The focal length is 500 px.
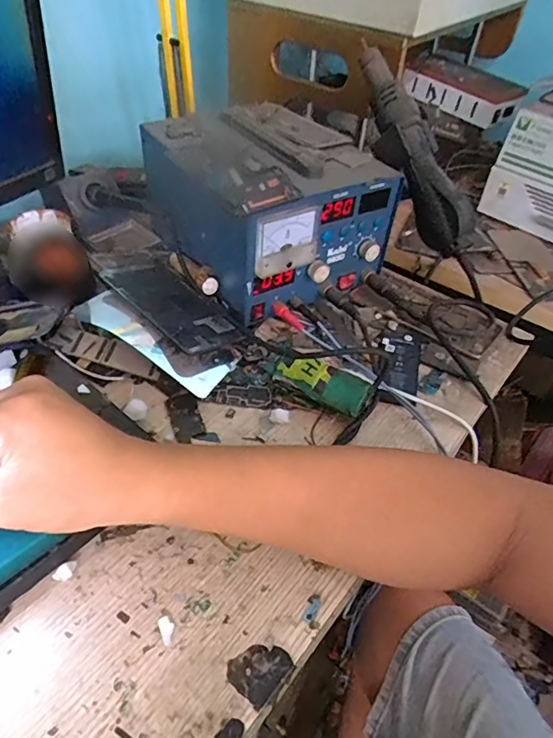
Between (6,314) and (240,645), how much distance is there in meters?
0.355

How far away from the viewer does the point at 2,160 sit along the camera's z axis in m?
0.524

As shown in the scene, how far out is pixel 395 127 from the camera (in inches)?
19.84

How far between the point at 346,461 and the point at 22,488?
0.620ft

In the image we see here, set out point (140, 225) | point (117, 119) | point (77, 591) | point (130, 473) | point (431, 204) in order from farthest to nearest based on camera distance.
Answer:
point (117, 119), point (140, 225), point (431, 204), point (77, 591), point (130, 473)

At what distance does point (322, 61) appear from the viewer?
2.105 feet

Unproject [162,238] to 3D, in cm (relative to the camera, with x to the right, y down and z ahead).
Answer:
(-13.8, -15.7, 60.5)

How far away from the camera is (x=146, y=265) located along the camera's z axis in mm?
540

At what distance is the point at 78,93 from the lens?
71.9 cm

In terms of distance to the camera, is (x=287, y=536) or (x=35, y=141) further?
(x=35, y=141)

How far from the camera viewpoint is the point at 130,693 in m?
0.293

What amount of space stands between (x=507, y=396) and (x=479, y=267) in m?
0.359

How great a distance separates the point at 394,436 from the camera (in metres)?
0.438

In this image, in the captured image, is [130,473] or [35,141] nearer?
[130,473]

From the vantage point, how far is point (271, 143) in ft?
1.650

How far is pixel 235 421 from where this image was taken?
438 millimetres

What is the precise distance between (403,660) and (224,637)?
0.318 meters

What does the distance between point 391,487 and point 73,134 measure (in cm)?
71.1

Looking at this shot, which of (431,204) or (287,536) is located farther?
(431,204)

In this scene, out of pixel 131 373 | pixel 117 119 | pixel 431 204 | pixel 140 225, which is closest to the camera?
pixel 131 373

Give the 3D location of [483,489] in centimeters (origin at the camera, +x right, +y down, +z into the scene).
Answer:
(13.2, 7.7, 32.2)

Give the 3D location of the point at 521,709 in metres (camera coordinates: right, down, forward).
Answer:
(0.243, 0.337, 0.498)

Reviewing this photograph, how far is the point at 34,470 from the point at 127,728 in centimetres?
15.5
